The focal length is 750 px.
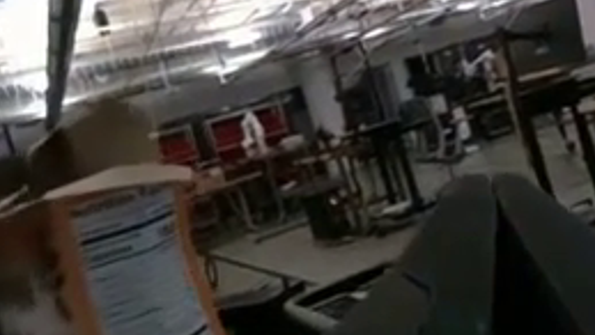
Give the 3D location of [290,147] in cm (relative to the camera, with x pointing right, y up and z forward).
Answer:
(-3.4, 15.5, 576.0)

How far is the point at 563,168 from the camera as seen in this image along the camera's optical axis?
4985 mm

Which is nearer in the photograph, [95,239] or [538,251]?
[538,251]

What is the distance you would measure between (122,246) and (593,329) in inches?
13.07

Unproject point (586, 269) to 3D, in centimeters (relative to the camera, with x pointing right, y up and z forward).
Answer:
(2.9, -1.0, 7.2)

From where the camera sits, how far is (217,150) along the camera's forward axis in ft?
19.09

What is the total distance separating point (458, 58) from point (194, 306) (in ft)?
17.31

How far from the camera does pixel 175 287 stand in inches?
15.22

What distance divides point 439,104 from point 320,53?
39.87 inches

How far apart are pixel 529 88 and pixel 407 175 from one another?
1627mm

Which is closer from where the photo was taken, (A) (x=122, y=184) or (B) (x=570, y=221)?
(B) (x=570, y=221)

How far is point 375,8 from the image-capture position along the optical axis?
5.65 m

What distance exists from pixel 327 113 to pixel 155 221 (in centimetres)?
538.3

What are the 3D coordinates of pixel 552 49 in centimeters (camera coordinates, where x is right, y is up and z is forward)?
(141.3, 65.0, 394.8)

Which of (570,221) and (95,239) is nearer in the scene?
(570,221)

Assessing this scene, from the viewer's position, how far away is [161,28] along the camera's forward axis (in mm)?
5836

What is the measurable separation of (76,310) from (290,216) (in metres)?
5.44

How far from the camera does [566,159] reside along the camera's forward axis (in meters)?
5.00

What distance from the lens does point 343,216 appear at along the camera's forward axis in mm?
5647

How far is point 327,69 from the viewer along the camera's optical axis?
5739mm

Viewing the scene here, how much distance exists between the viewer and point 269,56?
579.7 cm
